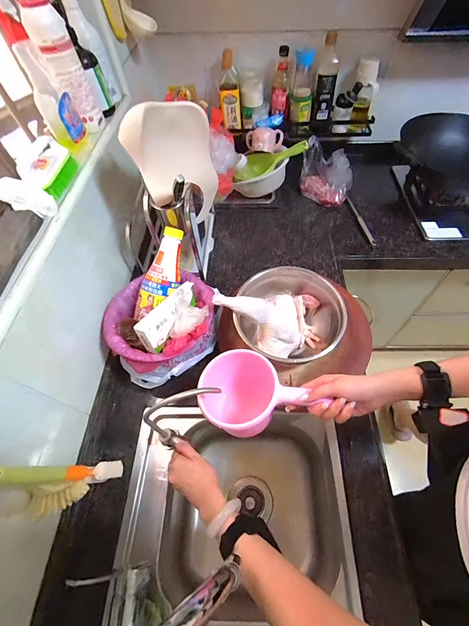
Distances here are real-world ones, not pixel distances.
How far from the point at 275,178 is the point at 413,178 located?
521 mm

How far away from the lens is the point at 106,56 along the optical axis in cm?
69.1

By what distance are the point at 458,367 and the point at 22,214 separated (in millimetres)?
721

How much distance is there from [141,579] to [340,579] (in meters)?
0.333

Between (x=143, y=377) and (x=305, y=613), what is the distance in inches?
18.12

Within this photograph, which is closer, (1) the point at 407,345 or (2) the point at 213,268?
(2) the point at 213,268

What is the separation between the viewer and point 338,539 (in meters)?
0.580

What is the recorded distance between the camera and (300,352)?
0.660 m

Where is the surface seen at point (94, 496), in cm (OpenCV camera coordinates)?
(-26.1, 34.3, 57.3)

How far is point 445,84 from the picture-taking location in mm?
882

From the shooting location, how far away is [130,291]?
683mm

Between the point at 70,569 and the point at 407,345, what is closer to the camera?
the point at 70,569

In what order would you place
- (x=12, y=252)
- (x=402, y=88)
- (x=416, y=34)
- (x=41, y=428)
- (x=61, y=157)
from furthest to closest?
(x=402, y=88), (x=416, y=34), (x=41, y=428), (x=61, y=157), (x=12, y=252)

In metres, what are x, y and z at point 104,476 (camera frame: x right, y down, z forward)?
(-0.210, 0.267, 0.498)

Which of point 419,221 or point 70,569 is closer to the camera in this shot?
point 70,569

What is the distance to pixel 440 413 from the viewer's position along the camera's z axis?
39.9 cm

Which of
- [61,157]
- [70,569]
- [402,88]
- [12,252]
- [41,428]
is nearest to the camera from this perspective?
[12,252]

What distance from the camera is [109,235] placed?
0.703 meters

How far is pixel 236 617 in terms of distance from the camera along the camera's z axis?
48.4 cm

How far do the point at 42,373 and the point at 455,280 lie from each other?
1.238m

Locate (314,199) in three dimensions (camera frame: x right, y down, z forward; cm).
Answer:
(28.9, -41.0, 98.6)

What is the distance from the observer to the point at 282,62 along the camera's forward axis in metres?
0.892

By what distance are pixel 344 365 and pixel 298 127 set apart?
0.860 metres
